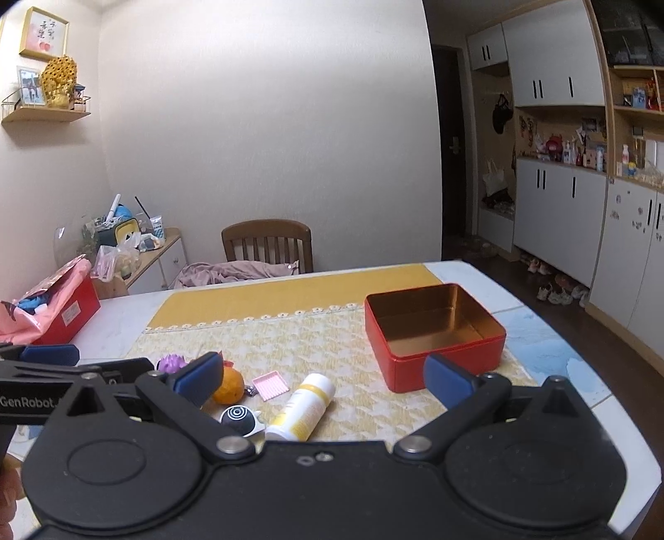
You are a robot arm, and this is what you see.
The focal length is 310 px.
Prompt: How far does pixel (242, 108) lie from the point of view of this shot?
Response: roughly 118.7 centimeters

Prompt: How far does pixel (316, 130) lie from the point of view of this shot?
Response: roughly 126.6 centimeters

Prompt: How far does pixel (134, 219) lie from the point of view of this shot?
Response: roughly 112.2 centimeters

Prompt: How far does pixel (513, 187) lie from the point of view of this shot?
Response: roughly 263.5 centimeters

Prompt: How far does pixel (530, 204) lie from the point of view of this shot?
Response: roughly 212.6 centimeters

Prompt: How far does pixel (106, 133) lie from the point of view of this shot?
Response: roughly 110.9 centimeters

